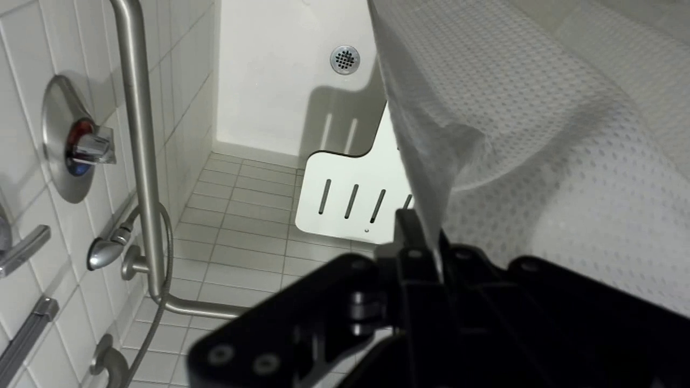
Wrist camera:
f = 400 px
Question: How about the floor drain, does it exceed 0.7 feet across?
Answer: No.

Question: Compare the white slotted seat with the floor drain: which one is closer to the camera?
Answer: The white slotted seat.

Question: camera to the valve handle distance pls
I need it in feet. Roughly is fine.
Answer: About 2 feet.

